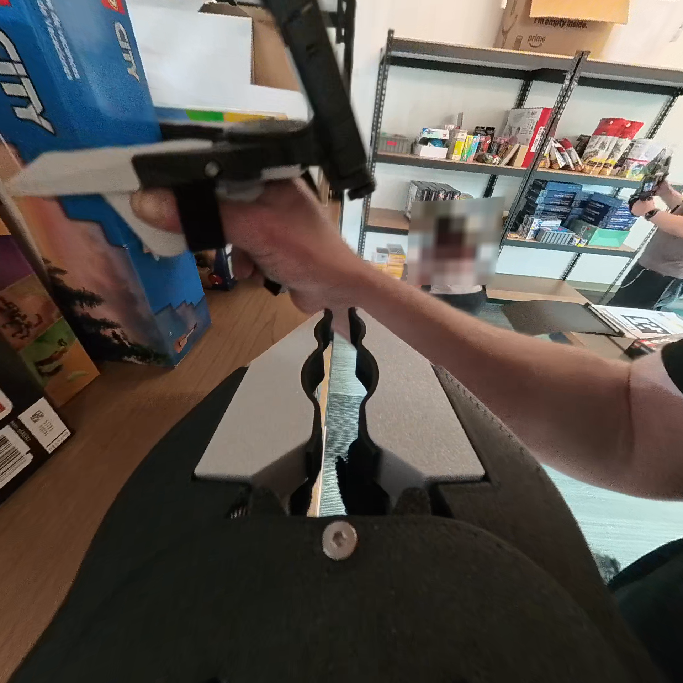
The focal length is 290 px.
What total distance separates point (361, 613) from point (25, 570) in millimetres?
212

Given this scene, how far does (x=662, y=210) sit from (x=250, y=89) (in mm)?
2304

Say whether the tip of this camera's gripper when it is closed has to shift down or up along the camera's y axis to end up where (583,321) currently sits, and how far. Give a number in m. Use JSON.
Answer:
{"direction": "up", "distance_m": 0.082}

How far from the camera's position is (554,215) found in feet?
9.017

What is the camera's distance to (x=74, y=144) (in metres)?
0.161

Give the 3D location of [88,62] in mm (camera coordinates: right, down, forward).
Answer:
(-138, -151, 155)

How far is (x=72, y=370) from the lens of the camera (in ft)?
0.753

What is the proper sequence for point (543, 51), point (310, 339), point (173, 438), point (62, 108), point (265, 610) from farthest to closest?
point (543, 51)
point (62, 108)
point (310, 339)
point (173, 438)
point (265, 610)

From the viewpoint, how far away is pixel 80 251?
204 millimetres

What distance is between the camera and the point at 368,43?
7.218ft

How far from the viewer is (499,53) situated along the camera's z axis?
1.801 meters

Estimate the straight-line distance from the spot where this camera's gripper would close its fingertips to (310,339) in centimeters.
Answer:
4.7

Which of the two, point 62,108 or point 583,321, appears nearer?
point 62,108

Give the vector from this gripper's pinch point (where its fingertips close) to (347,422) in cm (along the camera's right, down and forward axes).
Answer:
(3.4, 48.5, 150.3)

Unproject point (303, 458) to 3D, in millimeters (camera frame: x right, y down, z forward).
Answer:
(-9, 28, 69)

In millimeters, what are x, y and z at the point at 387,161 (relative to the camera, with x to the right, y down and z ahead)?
(348, -1371, 2184)

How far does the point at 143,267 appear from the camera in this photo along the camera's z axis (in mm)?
216

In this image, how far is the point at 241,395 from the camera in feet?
0.274

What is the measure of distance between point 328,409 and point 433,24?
2915 millimetres

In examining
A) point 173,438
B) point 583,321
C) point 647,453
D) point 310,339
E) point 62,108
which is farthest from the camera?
point 583,321

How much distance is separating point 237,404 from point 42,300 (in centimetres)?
22.1

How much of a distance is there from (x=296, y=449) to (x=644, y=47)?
328.1 centimetres

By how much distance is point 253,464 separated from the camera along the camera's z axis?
0.065 metres

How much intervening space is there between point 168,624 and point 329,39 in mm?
221

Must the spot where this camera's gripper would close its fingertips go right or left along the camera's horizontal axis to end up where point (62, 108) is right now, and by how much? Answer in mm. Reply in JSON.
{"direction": "left", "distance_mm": 148}

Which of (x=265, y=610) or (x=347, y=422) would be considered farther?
(x=347, y=422)
